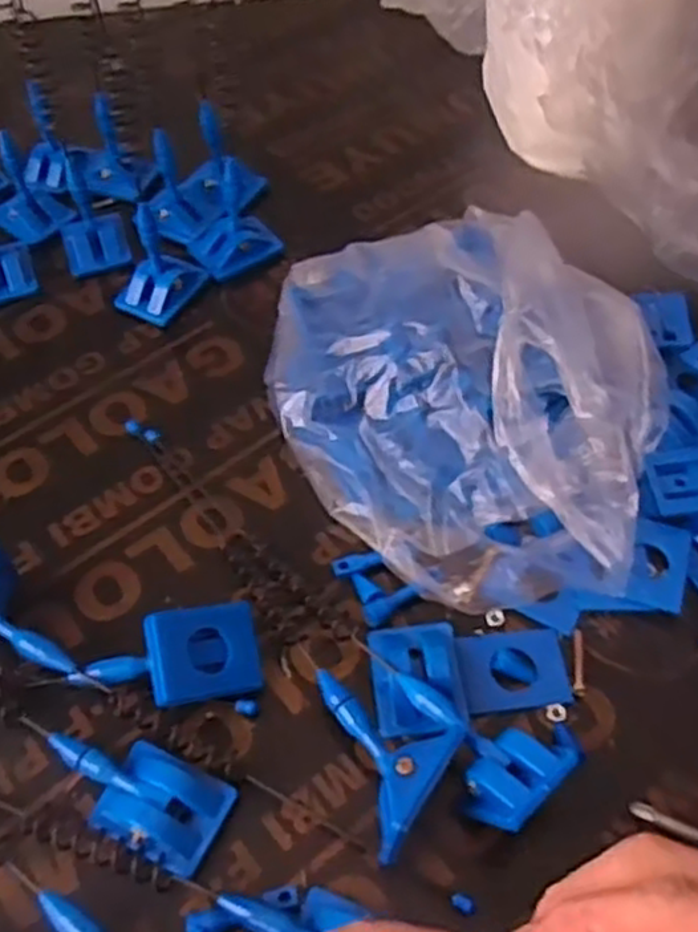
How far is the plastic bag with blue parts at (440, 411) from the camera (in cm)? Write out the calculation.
Endpoints: (468, 209), (468, 614)
Real size ≈ 18.3 cm
Apparent size = 614 − 209 = 405 px
Focal length ≈ 900 px
Depth = focal length × real size / apparent size = 900 × 18.3 / 405 = 40.7 cm
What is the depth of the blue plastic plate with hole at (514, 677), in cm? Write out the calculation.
Endpoints: (460, 679), (566, 665)
Real size ≈ 4.2 cm
Apparent size = √((566 − 460)² + (679 − 665)²) = 107 px
Depth = focal length × real size / apparent size = 900 × 4.2 / 107 = 35.3 cm
